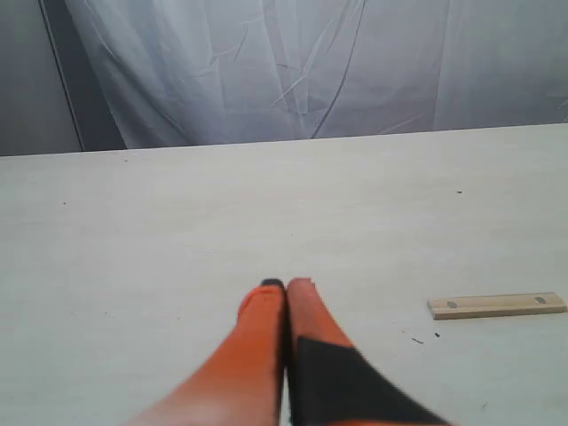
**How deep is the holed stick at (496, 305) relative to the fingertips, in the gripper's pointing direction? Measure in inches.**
Close to 8.4 inches.

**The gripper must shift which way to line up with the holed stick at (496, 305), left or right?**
Right for the holed stick at (496, 305).

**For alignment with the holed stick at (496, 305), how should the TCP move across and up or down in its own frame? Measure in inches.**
Shift 7.0 inches to the right and 5.8 inches down.

